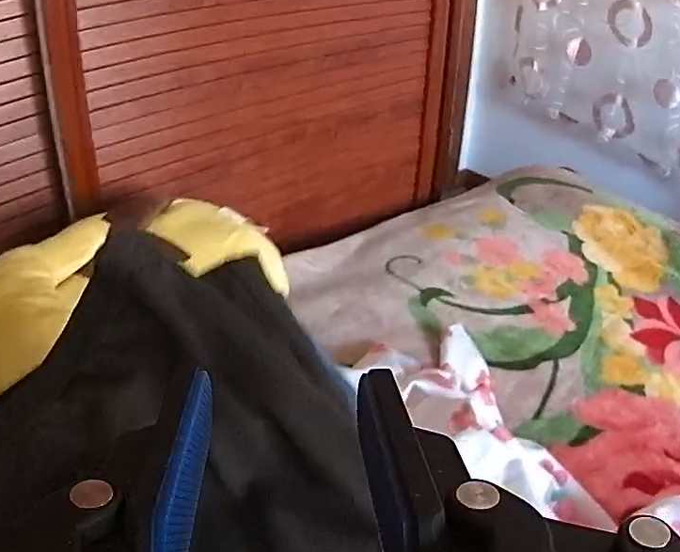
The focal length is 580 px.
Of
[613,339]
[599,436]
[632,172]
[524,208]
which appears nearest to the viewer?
[599,436]

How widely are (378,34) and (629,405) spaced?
2.500ft

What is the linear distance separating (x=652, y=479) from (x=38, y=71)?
2.734ft

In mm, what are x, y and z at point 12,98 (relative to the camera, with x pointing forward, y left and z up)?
(632, 401, 219)

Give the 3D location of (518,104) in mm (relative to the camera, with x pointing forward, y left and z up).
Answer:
(2031, -657, 609)

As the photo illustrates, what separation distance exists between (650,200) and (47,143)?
5.755 ft

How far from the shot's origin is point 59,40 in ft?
2.076

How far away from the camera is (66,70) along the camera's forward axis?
658 mm

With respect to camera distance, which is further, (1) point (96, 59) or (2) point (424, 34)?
(2) point (424, 34)

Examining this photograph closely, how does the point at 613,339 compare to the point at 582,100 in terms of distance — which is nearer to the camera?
the point at 613,339

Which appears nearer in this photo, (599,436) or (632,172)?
(599,436)

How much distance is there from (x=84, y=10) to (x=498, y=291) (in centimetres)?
63.4

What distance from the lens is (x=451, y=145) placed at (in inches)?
54.20

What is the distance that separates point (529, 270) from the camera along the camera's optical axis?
776mm

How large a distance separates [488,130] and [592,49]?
1.800 feet

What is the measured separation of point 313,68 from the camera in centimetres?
96.5

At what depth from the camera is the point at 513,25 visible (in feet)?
6.336

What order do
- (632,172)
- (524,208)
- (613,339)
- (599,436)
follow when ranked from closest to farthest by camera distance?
(599,436) → (613,339) → (524,208) → (632,172)

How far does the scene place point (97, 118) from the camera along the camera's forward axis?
74.3 cm

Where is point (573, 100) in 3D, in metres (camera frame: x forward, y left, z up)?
(1.864, -0.808, 0.586)

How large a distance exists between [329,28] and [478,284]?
0.514 m

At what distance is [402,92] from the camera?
1.147 meters

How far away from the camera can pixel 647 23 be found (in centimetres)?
155.2
